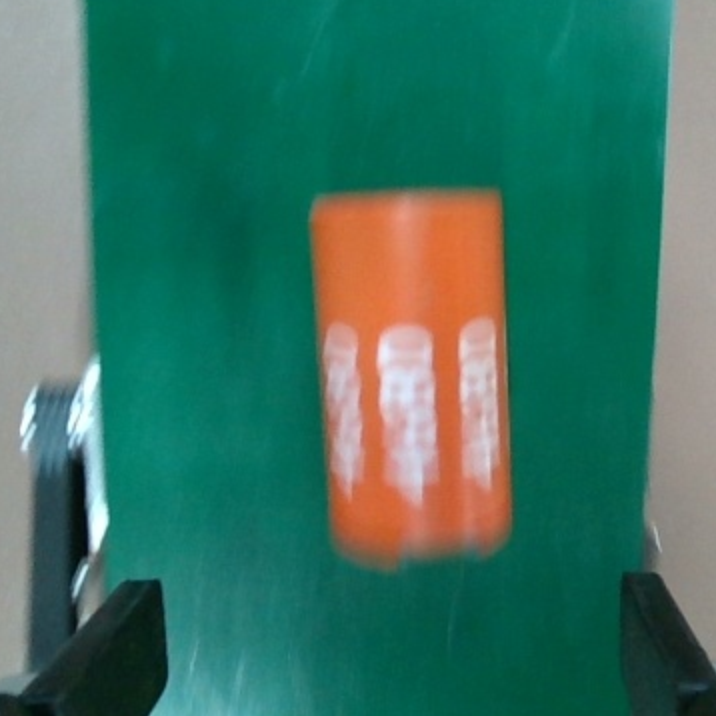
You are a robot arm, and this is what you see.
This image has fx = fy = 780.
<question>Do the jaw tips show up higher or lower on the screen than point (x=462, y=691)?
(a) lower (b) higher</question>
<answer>b</answer>
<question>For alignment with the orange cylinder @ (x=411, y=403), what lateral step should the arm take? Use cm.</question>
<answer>Right by 0.2 centimeters.</answer>
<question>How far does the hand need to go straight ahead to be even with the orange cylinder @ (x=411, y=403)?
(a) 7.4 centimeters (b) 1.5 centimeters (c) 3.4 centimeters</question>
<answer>b</answer>
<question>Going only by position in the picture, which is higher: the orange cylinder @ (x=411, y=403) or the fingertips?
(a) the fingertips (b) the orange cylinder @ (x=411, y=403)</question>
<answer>b</answer>
